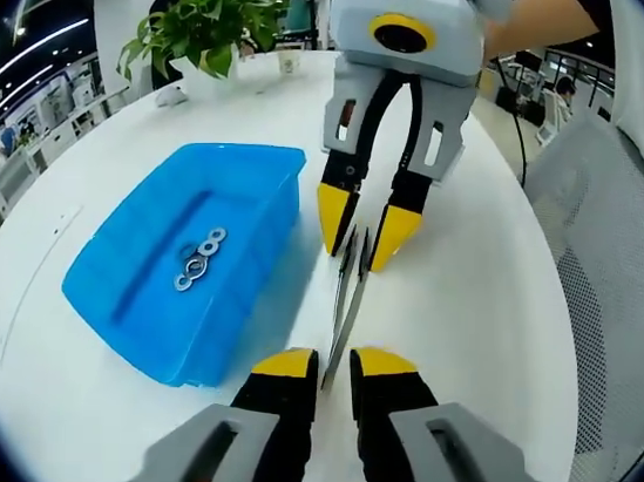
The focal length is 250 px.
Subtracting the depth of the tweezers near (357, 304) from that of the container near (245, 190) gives 58 millimetres.
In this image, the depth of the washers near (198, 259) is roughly 164 millimetres.
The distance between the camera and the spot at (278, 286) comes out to 158 millimetres.
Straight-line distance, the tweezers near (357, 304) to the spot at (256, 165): 129 millimetres.
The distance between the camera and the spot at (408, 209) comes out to 136 millimetres.
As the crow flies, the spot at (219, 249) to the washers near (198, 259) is 18 millimetres.
